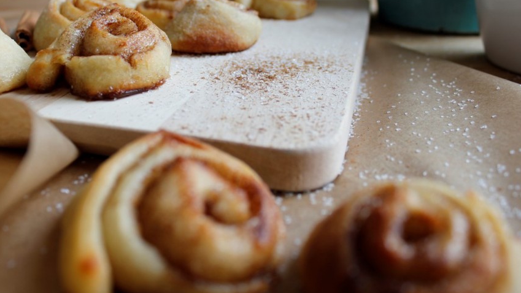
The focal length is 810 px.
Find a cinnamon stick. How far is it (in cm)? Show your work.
Location: (26, 29)
Endpoints: (23, 49), (30, 10)
Size in pixels = √((30 − 23)² + (49 − 10)²) = 40 px
Real size ≈ 2.5 cm
Depth = focal length × real size ÷ size in pixels = 810 × 2.5 ÷ 40 = 50.6 cm
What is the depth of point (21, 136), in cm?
38.6
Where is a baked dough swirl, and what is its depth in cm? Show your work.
Location: (104, 55)
Endpoints: (28, 71), (169, 43)
Size in pixels = √((169 − 28)² + (71 − 43)²) = 144 px
Real size ≈ 7.6 cm
Depth = focal length × real size ÷ size in pixels = 810 × 7.6 ÷ 144 = 42.8 cm
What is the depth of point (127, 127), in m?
0.39
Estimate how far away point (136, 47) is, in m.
0.43
